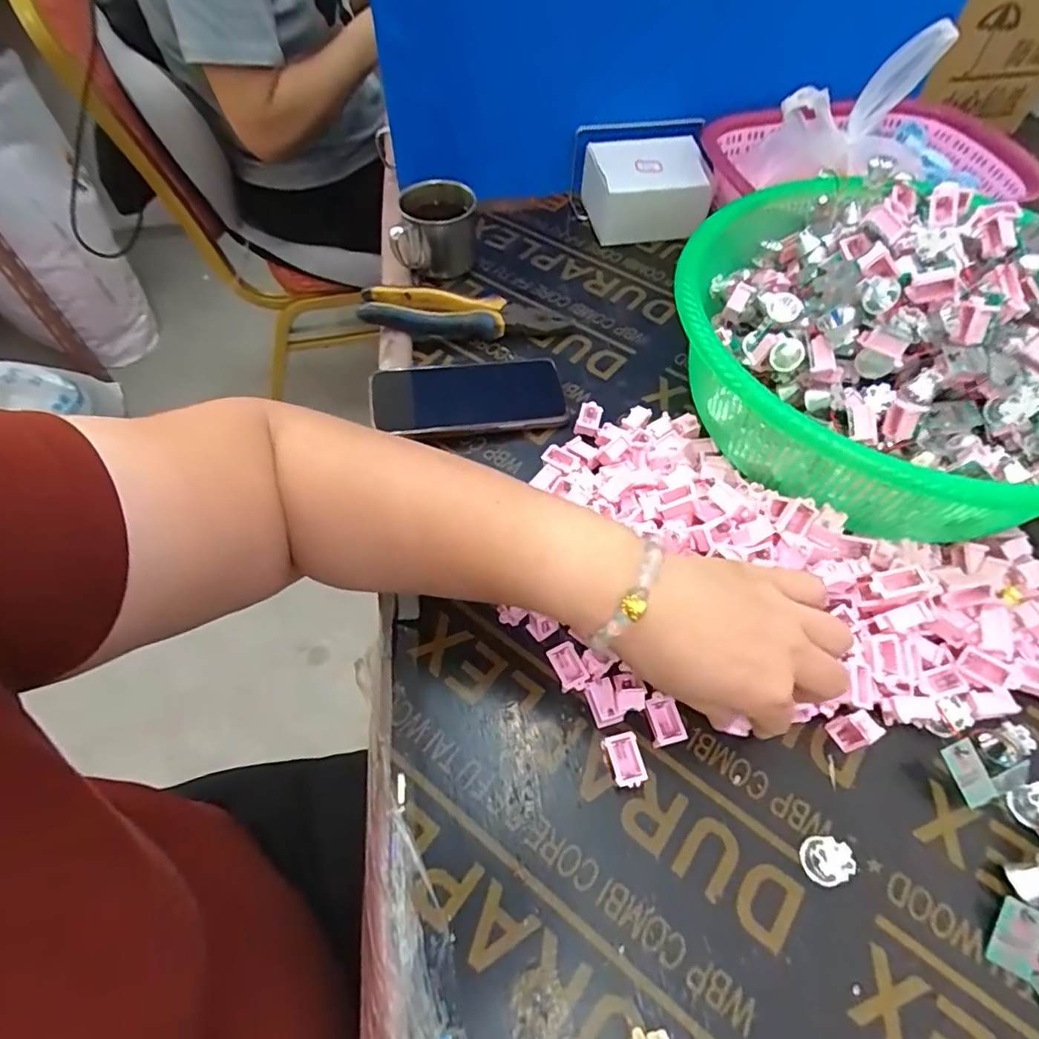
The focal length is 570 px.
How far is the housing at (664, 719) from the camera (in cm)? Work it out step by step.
Edge pixels: (655, 692), (670, 745)
Physical span ≈ 3.4 cm
Span in pixels = √((670 - 655)² + (745 - 692)²) = 55 px
Depth = focal length × physical span / span in pixels = 570 × 3.4 / 55 = 35.2 cm
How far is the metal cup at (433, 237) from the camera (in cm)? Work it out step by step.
Edge pixels: (433, 179), (433, 280)
Physical span ≈ 10.4 cm
Span in pixels = 280 - 179 = 101 px
Depth = focal length × physical span / span in pixels = 570 × 10.4 / 101 = 58.7 cm
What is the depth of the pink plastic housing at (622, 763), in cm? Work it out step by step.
Edge pixels: (616, 734), (634, 788)
Physical span ≈ 3.3 cm
Span in pixels = √((634 - 616)² + (788 - 734)²) = 57 px
Depth = focal length × physical span / span in pixels = 570 × 3.3 / 57 = 33.0 cm
